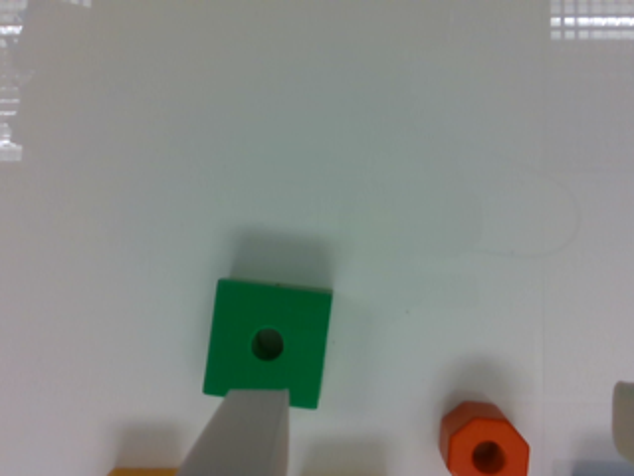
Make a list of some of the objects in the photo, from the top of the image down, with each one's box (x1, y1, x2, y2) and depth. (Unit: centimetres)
green square block: [204, 280, 333, 409], 33.0 cm
orange hexagonal block: [440, 401, 529, 476], 30.5 cm

